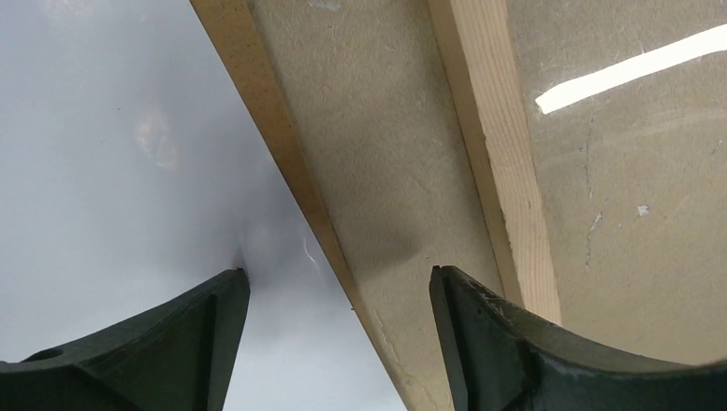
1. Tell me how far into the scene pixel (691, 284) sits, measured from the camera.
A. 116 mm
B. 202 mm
B
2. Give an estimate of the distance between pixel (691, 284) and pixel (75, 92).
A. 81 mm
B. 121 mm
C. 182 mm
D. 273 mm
D
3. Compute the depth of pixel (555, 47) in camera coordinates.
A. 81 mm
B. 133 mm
B
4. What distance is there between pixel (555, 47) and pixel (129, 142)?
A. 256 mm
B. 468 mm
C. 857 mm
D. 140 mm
D
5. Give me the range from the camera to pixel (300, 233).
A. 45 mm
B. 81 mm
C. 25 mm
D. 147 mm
D
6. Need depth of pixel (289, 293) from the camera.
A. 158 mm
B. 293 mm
A
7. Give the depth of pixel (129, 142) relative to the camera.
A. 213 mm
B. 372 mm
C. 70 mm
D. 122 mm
D
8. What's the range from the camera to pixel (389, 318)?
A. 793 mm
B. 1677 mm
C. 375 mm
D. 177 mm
D
